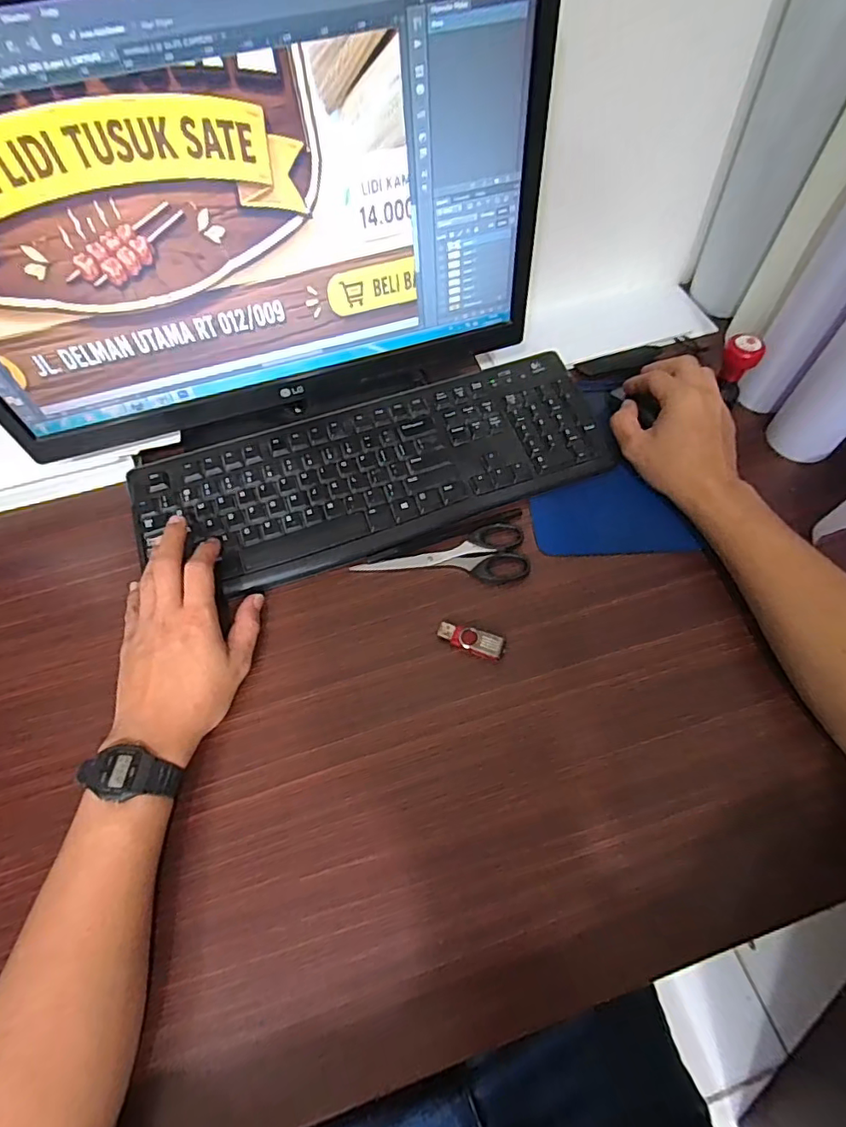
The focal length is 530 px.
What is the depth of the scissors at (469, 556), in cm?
46.5
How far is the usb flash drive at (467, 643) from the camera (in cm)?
42.6
